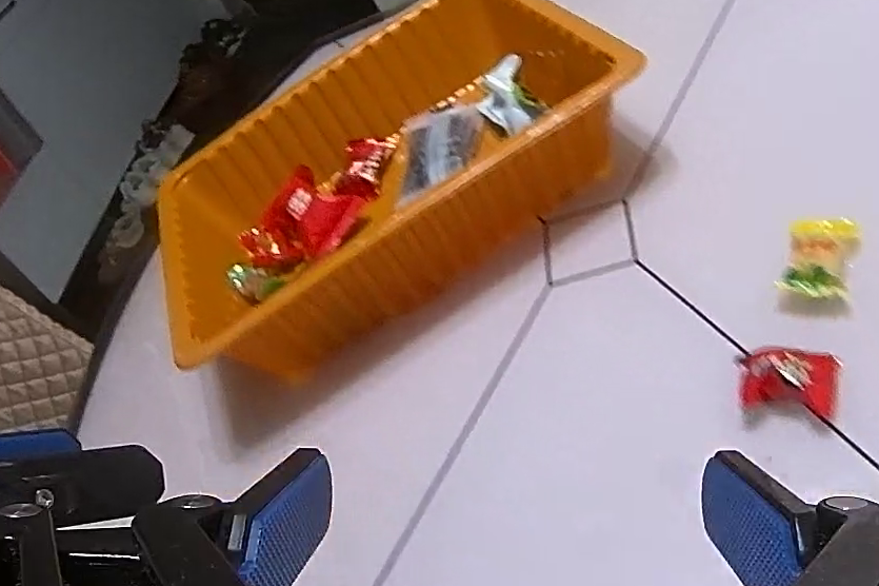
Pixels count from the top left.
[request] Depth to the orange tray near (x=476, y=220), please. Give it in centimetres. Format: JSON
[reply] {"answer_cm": 39.5}
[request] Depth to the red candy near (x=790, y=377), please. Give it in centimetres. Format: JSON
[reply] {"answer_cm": 28.3}
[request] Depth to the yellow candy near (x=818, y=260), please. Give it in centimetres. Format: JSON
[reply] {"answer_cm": 31.7}
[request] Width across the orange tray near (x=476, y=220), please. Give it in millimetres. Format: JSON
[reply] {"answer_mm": 273}
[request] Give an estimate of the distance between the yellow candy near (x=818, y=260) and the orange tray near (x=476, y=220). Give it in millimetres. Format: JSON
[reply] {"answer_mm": 169}
